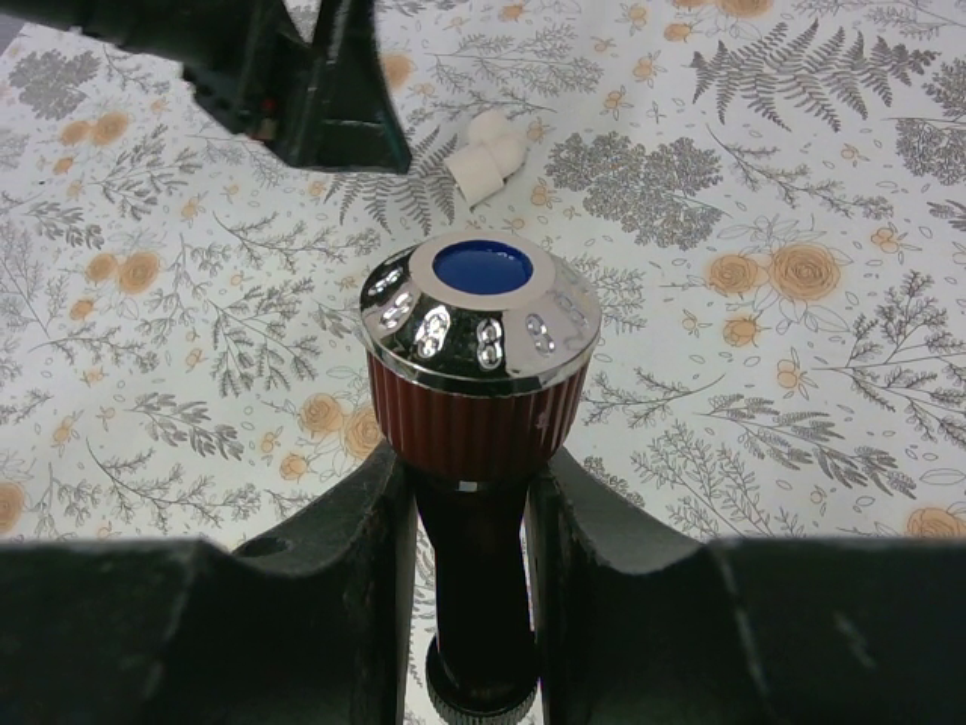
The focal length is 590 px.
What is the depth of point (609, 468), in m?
0.344
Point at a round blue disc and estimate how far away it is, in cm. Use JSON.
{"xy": [477, 268], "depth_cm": 9.5}
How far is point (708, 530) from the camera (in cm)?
32.0
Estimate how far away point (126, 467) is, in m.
0.418
